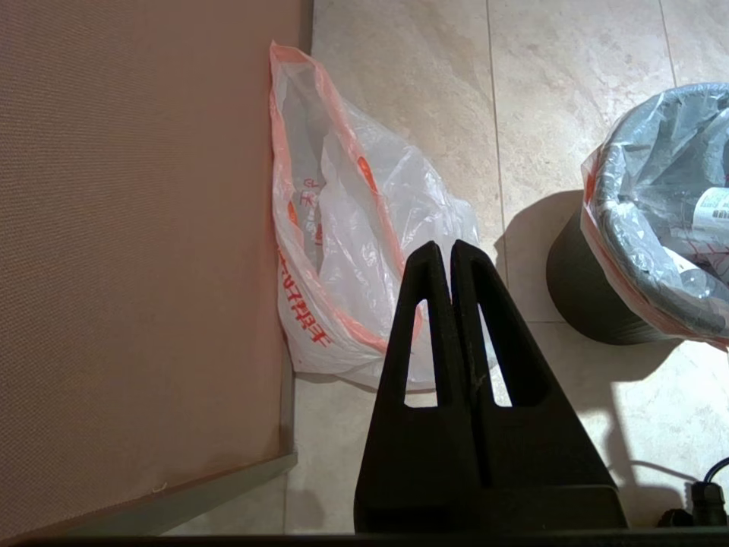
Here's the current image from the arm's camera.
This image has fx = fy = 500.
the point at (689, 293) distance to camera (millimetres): 408
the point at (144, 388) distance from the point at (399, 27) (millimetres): 804
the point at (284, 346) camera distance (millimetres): 592
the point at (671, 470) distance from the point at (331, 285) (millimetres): 517
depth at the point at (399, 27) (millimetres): 886
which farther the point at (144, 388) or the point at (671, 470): point at (671, 470)
